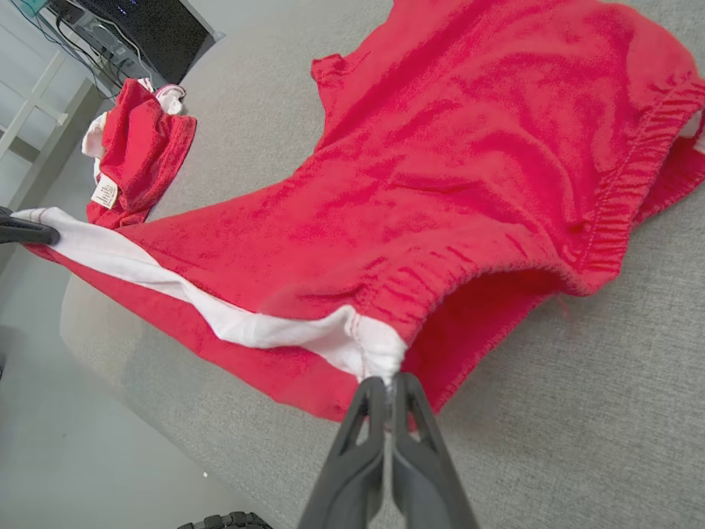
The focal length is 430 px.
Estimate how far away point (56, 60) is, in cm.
177.4
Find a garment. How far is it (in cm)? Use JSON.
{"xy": [489, 148], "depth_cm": 20.5}
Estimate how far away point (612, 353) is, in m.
0.17
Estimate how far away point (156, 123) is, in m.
0.45
